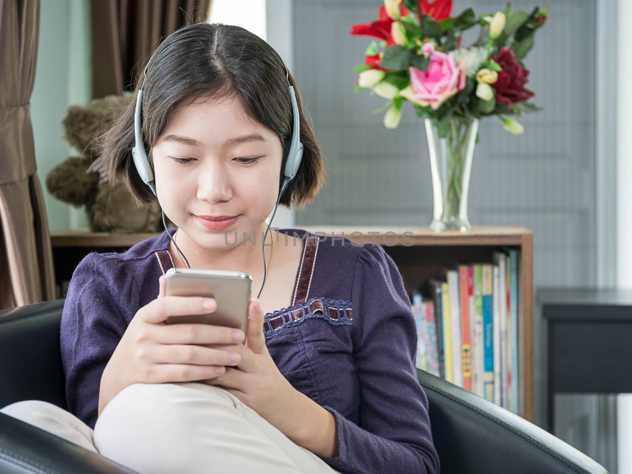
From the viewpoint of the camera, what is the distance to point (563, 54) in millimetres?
2193

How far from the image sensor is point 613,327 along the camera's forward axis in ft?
5.12

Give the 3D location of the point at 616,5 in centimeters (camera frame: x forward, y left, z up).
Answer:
(212, -101, 78)

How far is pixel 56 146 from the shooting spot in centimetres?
190

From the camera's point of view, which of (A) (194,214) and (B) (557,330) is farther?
(B) (557,330)

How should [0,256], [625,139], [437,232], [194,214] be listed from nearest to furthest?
[194,214], [0,256], [437,232], [625,139]

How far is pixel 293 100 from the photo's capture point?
0.86 m

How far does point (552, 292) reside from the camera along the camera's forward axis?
6.09 ft

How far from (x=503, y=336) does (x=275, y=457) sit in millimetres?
1107

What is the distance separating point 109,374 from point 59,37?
1.56 metres

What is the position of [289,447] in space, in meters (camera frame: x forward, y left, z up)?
(0.68, 0.03, -0.23)

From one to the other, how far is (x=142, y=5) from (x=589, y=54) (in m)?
1.51

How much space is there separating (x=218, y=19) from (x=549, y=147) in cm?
121

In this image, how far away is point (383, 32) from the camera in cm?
156

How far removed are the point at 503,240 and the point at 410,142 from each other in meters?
0.81

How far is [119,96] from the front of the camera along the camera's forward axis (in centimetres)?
173

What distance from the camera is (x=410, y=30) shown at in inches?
59.5

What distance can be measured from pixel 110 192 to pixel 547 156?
1487mm

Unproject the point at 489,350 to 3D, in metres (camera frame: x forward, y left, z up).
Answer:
(1.61, -0.44, -0.29)

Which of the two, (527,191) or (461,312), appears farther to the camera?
(527,191)

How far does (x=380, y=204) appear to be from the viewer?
2.27 m

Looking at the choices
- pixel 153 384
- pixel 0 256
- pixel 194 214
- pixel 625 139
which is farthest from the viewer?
pixel 625 139
